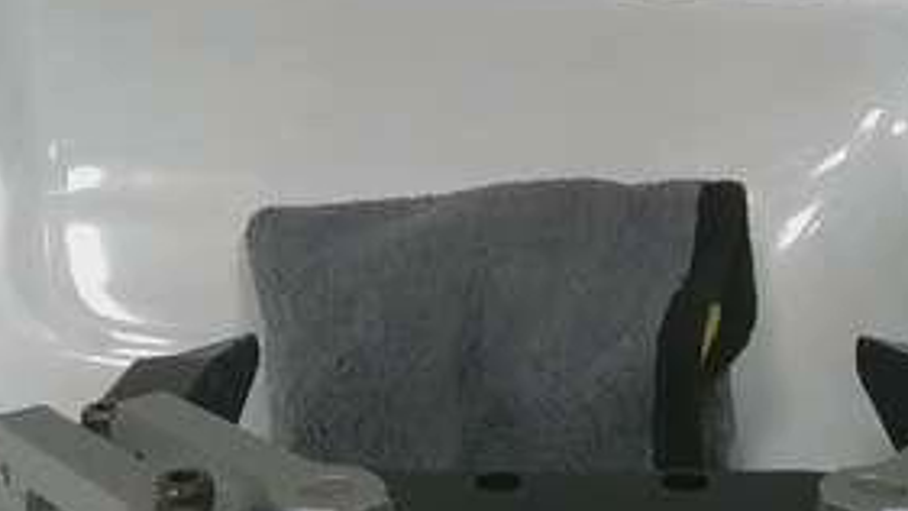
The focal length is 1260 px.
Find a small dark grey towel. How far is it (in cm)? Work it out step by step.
Location: (547, 321)
Edges: (266, 325), (751, 325)
Size in the image = 751 - 266 = 485 px
Physical size ≈ 9.4 cm
Depth = focal length · physical size / size in the image = 1260 · 9.4 / 485 = 24.4 cm
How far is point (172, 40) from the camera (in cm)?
29.3
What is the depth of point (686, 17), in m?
0.298
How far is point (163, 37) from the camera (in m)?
0.292
